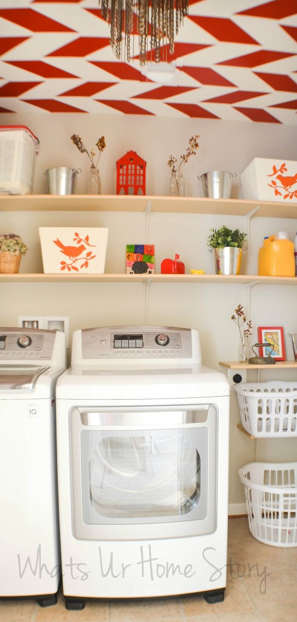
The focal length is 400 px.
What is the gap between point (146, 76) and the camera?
208 centimetres

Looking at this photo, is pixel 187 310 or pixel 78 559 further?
pixel 187 310

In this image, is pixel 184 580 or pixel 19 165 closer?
pixel 184 580

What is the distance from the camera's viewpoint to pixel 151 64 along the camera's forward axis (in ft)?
5.93

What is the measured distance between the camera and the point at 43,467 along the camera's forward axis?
167 cm

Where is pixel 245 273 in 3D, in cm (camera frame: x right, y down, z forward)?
(64, -25, 259)

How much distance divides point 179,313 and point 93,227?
2.47 feet

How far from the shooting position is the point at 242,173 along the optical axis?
2473 millimetres

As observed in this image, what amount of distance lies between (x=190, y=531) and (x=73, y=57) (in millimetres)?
2301

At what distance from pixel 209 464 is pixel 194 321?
1.02m

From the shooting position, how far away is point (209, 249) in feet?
8.37

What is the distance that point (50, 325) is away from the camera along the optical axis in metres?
2.46

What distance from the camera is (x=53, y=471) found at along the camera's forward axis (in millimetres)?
1714

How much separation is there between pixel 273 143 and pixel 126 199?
3.75ft

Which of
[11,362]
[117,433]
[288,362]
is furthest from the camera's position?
[288,362]

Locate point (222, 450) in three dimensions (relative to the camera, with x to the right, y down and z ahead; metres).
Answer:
(0.32, 0.60, 1.71)

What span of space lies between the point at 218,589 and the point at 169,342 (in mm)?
1148

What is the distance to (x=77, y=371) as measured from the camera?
6.23ft

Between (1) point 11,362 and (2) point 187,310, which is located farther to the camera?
(2) point 187,310

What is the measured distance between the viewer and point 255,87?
87.6 inches

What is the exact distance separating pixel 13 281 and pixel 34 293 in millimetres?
144

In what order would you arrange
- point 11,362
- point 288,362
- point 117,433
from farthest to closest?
point 288,362 > point 11,362 > point 117,433

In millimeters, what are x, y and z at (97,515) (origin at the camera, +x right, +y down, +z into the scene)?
(-218, 869, 1688)
